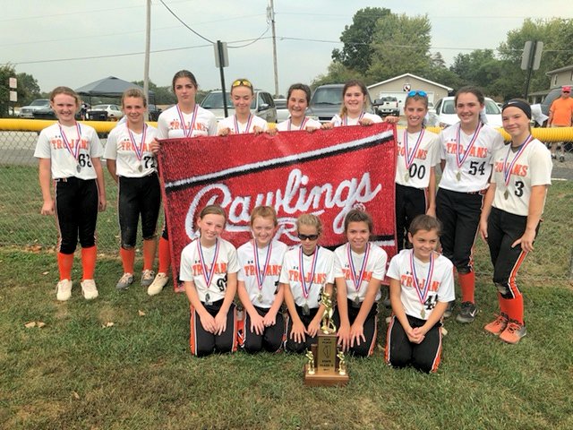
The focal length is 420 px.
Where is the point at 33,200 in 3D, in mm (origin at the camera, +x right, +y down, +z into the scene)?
(-4786, -280, 8023)

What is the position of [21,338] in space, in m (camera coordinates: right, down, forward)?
(-2.15, 1.00, 3.44)

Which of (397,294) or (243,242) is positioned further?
(243,242)

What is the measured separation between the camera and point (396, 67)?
7956cm

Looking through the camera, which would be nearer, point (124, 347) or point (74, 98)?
point (124, 347)

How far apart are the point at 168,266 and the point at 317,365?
2.26 meters

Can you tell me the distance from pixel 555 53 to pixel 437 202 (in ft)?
287

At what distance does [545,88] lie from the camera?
7056 centimetres

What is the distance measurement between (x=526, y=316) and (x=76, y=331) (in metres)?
3.94

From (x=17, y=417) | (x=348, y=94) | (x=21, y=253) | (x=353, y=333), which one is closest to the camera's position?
(x=17, y=417)

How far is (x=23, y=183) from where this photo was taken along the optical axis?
920 cm

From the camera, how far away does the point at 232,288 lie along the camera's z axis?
3432 millimetres

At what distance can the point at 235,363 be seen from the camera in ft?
10.3

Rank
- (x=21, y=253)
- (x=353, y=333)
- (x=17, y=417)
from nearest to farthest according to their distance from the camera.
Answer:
(x=17, y=417)
(x=353, y=333)
(x=21, y=253)

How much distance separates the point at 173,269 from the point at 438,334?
255 centimetres

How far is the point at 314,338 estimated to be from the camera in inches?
130

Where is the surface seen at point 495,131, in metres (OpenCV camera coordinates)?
(1.76, -0.70, 3.57)

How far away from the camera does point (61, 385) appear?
2.84 meters

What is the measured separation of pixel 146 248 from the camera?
451 centimetres

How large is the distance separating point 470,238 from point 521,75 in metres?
86.6

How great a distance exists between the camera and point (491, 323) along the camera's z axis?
3689 mm

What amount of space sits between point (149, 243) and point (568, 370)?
3854 mm

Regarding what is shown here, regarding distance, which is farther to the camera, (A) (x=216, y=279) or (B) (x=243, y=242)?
(B) (x=243, y=242)
